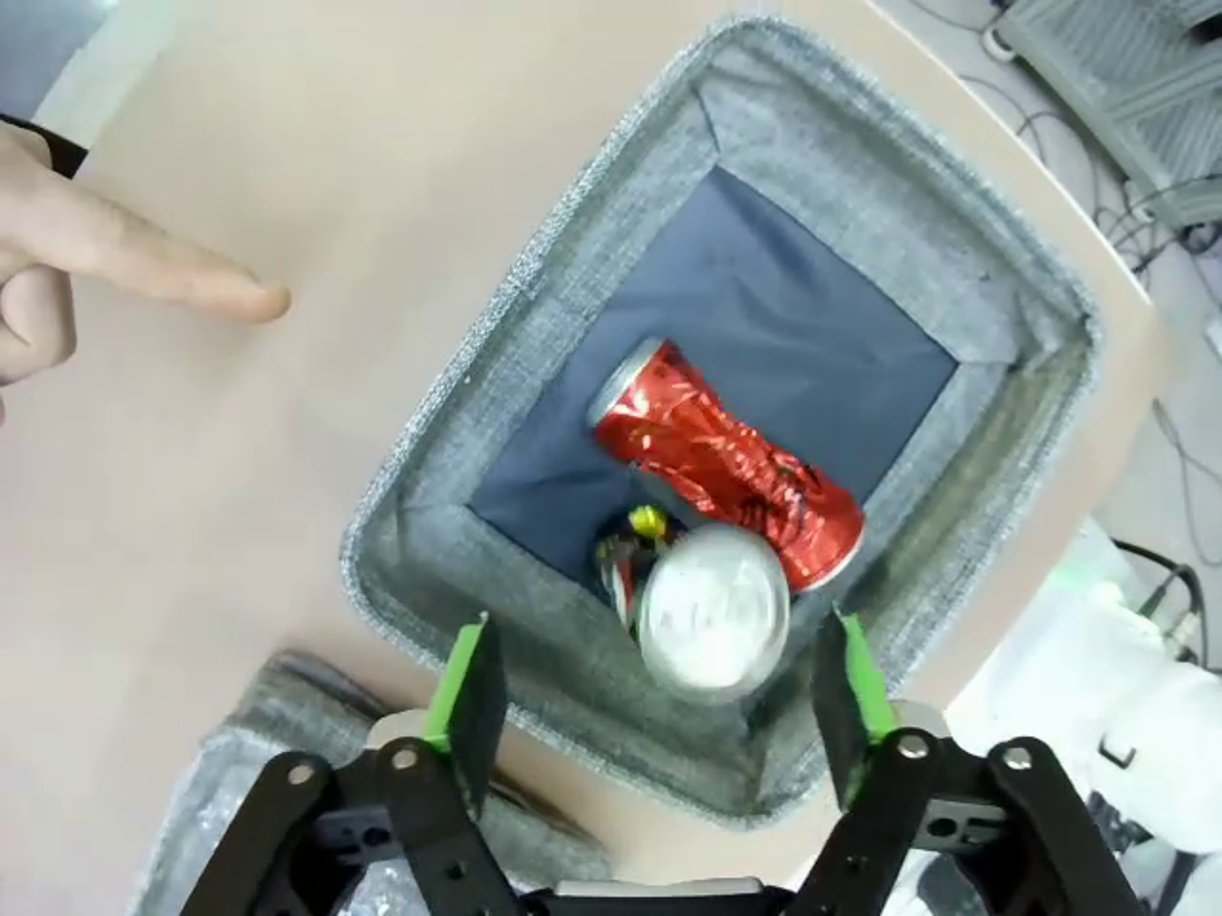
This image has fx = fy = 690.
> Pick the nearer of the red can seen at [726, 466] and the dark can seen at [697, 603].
the dark can
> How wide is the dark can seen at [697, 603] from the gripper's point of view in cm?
roughly 5.3 cm
